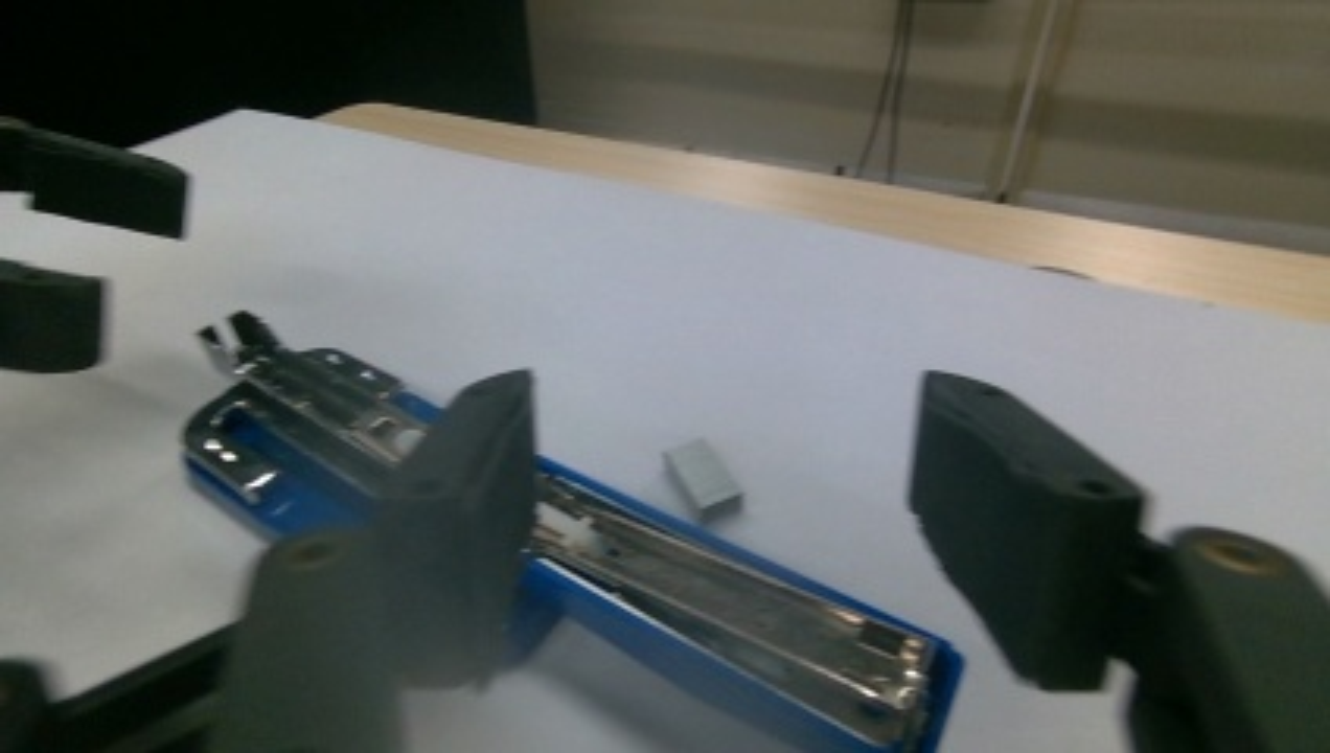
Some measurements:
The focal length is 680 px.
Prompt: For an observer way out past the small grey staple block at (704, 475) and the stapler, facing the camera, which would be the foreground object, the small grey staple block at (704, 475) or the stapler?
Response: the small grey staple block

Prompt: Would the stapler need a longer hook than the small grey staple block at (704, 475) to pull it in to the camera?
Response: no

